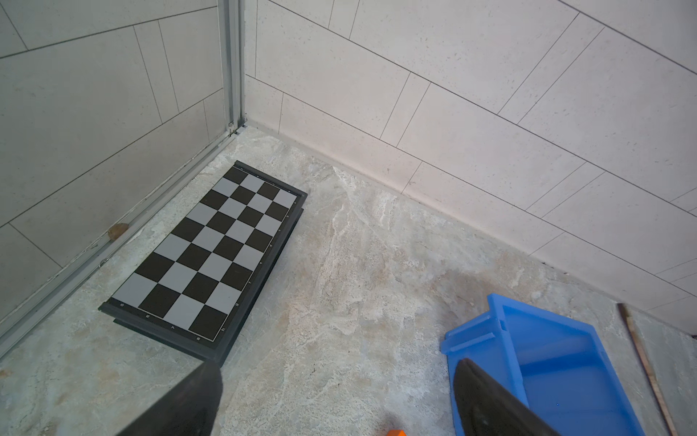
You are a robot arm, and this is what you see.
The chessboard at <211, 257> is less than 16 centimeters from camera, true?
No.
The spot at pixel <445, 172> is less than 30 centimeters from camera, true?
No.
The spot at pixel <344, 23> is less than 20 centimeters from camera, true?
No.
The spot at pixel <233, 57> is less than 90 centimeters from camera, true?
Yes.
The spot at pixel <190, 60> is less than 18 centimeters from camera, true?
No.
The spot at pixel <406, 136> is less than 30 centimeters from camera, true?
No.
